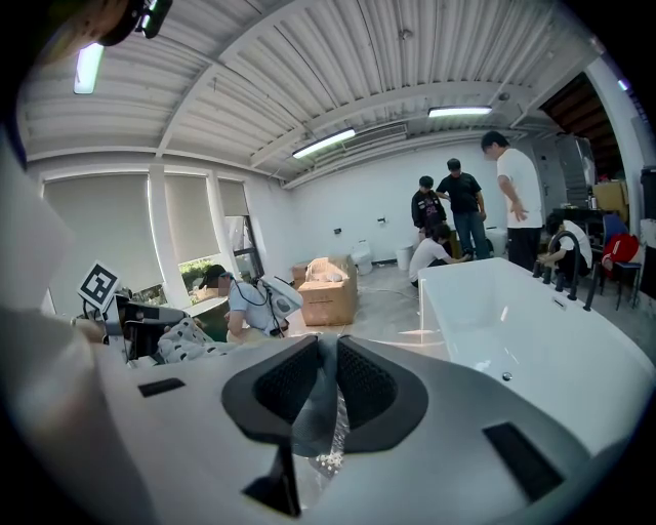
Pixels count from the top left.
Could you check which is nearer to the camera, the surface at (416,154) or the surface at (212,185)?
The surface at (212,185).
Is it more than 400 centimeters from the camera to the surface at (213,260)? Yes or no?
No.
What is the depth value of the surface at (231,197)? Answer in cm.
Approx. 267 centimeters.
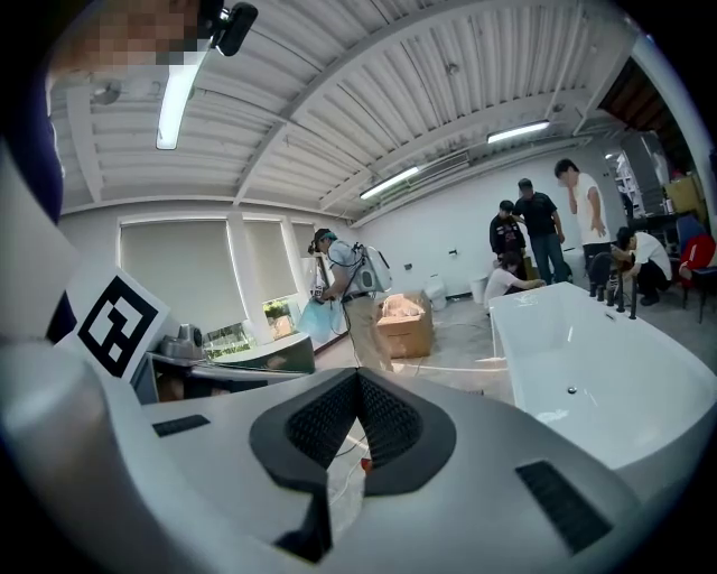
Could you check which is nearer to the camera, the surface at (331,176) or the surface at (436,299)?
The surface at (331,176).
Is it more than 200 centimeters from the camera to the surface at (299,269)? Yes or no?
Yes.
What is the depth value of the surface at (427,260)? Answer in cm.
Approx. 387 centimeters.
